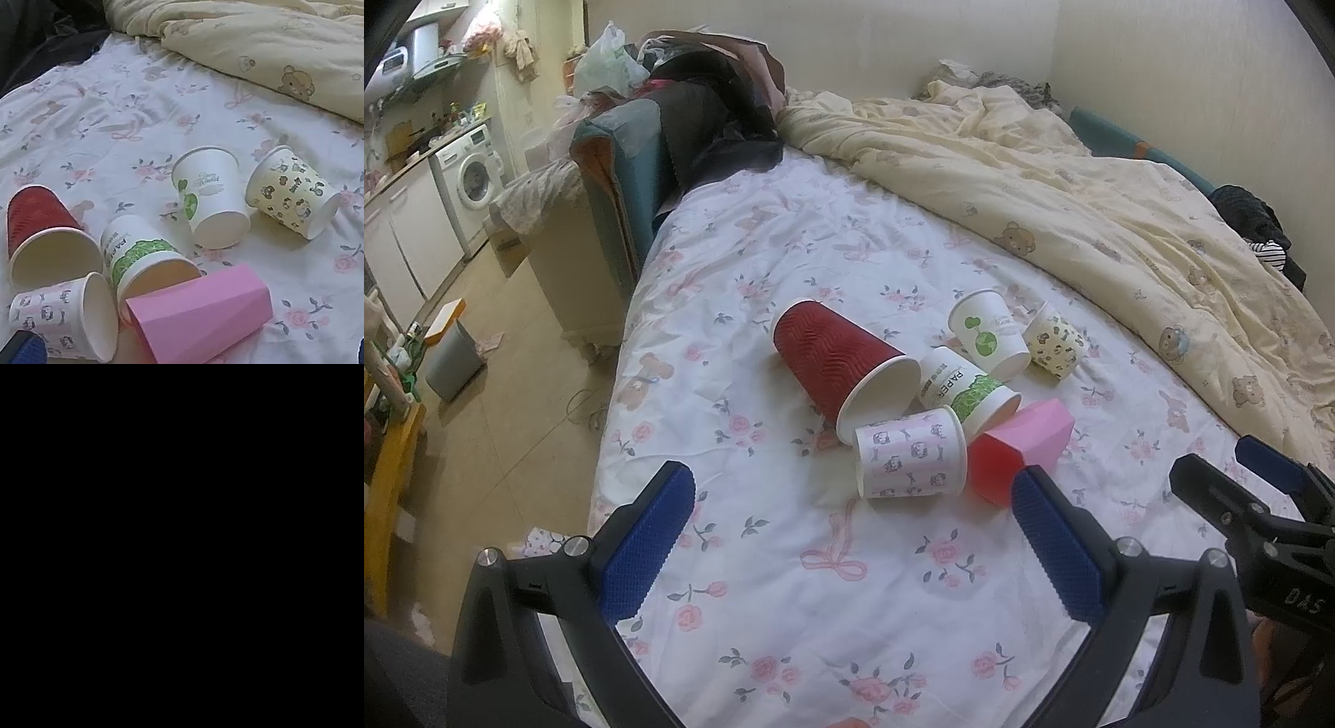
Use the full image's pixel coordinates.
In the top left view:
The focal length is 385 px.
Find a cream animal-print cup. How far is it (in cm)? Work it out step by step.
Pixel: (290, 193)
Edges: (257, 165), (326, 227)
Size in pixels = sqrt((326 - 257)^2 + (227 - 165)^2) = 93 px
Real size ≈ 8.5 cm
Distance = focal length * real size / size in pixels = 385 * 8.5 / 93 = 35.2 cm
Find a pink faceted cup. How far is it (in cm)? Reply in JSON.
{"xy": [199, 321], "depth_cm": 25.2}
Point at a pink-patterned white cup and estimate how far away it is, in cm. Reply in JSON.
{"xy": [68, 318], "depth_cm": 25.3}
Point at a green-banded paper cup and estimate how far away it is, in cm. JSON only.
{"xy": [143, 256], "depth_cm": 28.3}
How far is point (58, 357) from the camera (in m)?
0.27
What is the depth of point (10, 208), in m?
0.36
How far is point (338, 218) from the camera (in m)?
0.36
